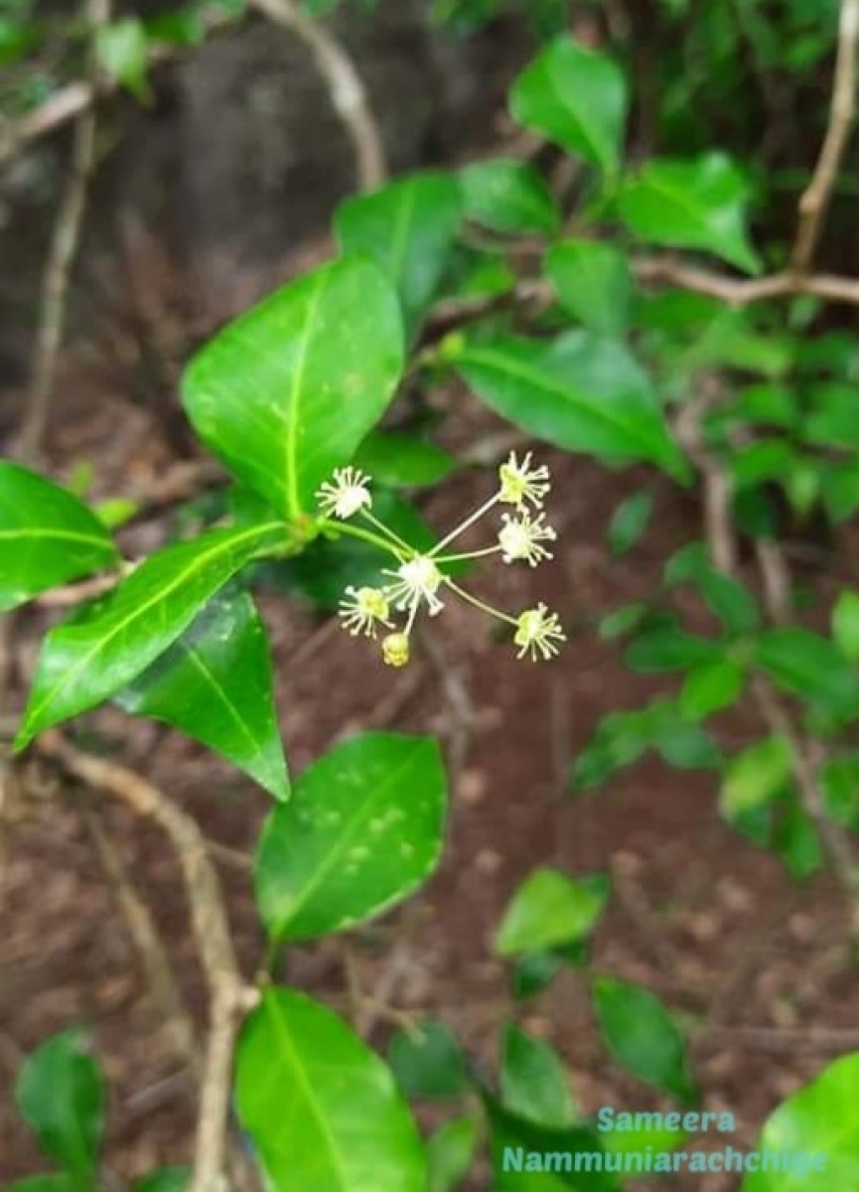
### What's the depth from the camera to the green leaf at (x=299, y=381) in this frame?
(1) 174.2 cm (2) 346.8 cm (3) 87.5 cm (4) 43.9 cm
4

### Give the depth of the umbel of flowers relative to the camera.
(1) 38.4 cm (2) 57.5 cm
1

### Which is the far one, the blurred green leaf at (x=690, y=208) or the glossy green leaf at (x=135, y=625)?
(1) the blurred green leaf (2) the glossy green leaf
1

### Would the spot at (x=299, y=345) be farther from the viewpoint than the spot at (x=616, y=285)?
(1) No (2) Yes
1

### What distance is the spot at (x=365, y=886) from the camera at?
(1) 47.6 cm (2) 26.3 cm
1

